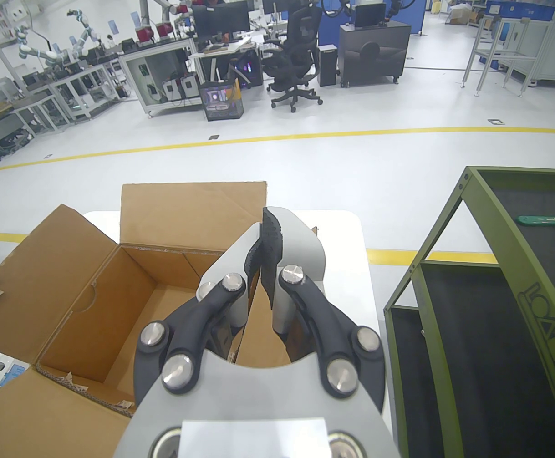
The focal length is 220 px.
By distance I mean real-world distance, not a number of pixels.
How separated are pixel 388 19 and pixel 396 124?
2002mm

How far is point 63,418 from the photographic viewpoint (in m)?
0.209

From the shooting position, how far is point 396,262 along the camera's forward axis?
1.165m

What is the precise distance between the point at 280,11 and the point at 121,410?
5532 millimetres

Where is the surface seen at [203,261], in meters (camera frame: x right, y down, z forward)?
(-0.140, 0.061, 0.398)

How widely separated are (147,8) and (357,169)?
3.998 meters

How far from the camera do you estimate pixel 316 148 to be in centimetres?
203.3

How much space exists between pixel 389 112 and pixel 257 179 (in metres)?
1.770

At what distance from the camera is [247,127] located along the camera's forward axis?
253.2 centimetres

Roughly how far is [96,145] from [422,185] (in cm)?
391.8

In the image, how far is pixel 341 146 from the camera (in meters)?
2.005

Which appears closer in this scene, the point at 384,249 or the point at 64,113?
the point at 384,249

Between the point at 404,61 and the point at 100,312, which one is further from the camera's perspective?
the point at 404,61

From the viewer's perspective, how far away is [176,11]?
2835mm

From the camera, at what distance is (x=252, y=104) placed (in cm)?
303.6

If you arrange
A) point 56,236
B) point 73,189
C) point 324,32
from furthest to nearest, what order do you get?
point 324,32 > point 73,189 > point 56,236

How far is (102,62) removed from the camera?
3.671 meters

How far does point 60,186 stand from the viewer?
85.78 inches

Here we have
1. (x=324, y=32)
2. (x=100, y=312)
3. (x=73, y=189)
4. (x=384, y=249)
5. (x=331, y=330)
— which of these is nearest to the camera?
(x=331, y=330)

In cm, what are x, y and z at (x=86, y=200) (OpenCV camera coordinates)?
(-185.1, -27.6, 192.7)

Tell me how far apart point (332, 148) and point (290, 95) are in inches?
49.30

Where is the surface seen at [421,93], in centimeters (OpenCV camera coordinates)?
(181.1, -169.9, 266.3)

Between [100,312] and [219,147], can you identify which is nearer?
[100,312]
